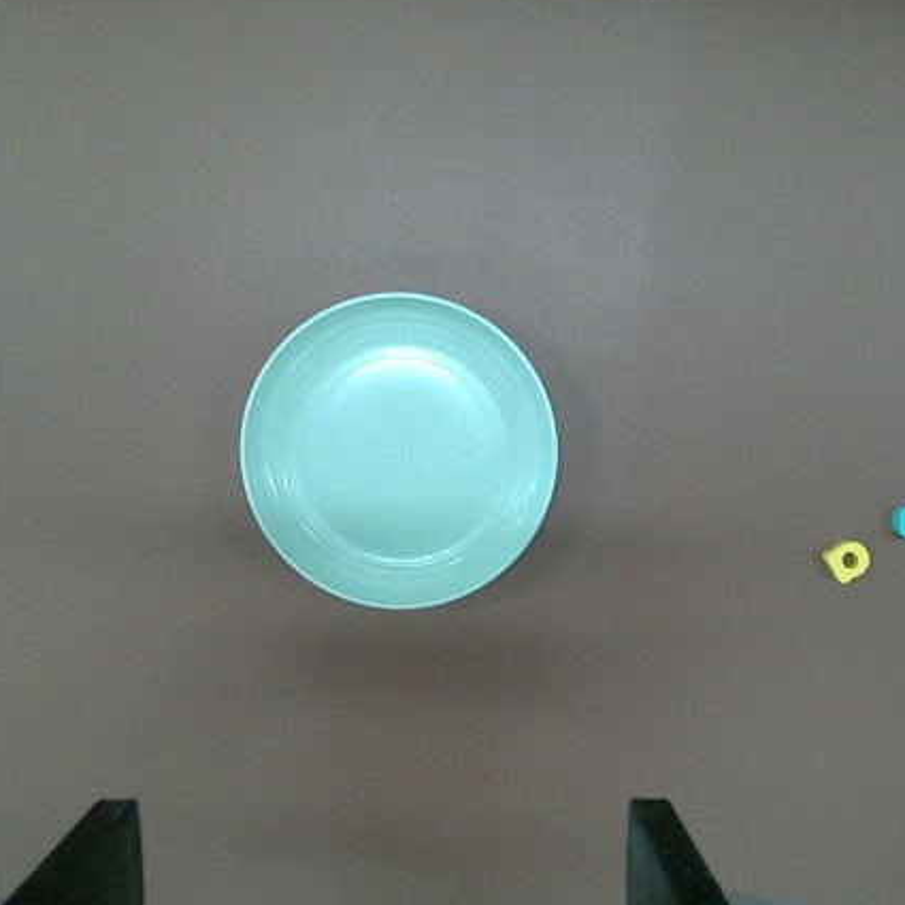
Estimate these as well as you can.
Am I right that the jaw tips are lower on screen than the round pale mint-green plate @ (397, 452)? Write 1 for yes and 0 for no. 1
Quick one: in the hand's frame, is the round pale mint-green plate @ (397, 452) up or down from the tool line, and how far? 6.4 cm up
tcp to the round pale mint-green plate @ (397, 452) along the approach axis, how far ~37.5 cm
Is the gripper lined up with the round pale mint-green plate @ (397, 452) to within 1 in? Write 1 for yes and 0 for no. 0
